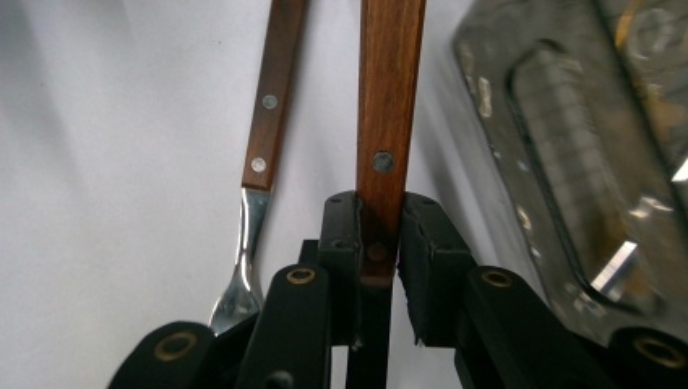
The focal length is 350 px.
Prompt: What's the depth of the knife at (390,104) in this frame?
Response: 0.082m

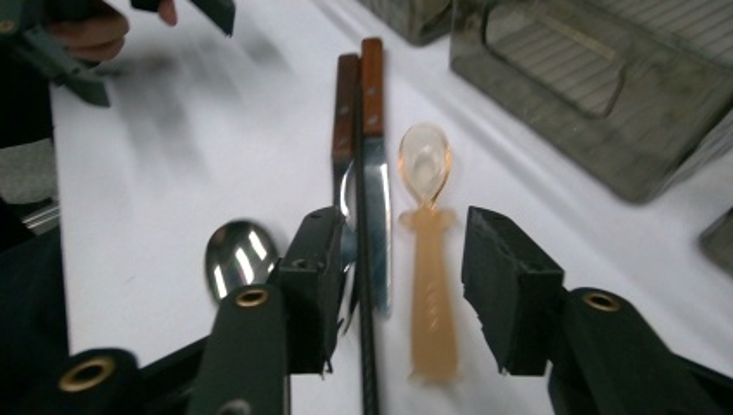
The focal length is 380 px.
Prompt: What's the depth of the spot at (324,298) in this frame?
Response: 0.074m

